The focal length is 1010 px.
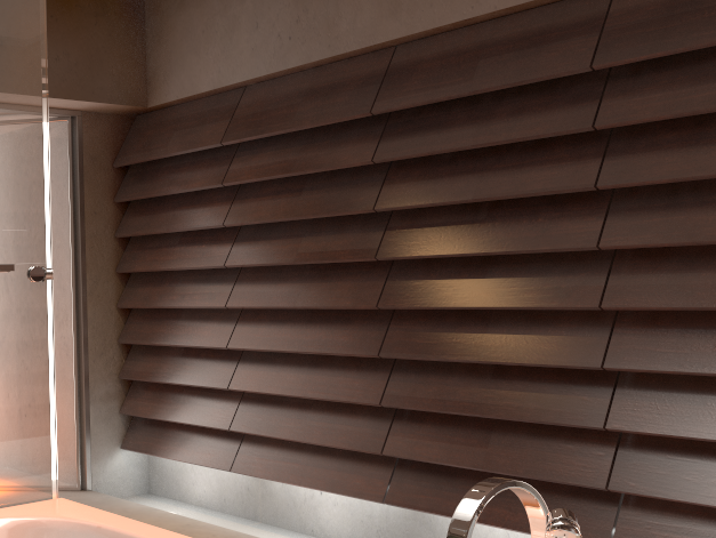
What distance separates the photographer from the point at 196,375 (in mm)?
4872

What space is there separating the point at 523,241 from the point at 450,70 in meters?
0.73

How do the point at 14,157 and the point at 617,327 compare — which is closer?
the point at 14,157

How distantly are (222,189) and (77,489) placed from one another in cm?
179

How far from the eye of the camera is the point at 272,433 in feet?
14.5

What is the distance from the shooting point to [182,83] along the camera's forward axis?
5.02 metres

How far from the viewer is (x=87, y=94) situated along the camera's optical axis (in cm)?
500

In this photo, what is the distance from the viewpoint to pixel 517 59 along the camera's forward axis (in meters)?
3.52

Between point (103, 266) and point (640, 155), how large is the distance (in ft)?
10.1

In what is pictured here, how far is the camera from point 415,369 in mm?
3920

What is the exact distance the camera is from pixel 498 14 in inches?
144

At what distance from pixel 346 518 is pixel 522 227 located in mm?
1594

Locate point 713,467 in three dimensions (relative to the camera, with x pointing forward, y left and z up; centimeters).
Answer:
(306, -103, -58)

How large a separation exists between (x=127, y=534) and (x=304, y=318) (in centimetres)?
213

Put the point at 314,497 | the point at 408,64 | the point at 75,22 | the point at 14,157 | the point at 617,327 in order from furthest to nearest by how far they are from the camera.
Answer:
the point at 75,22 → the point at 314,497 → the point at 408,64 → the point at 617,327 → the point at 14,157

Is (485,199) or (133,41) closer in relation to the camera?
(485,199)

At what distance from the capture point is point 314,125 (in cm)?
420

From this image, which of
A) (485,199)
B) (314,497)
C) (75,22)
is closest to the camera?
(485,199)

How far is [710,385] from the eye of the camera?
10.1ft

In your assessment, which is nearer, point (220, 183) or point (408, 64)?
point (408, 64)

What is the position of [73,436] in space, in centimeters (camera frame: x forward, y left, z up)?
(524, 149, -88)

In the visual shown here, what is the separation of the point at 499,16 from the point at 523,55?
27 cm

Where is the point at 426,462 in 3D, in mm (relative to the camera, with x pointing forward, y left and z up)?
(3800, -252, -716)
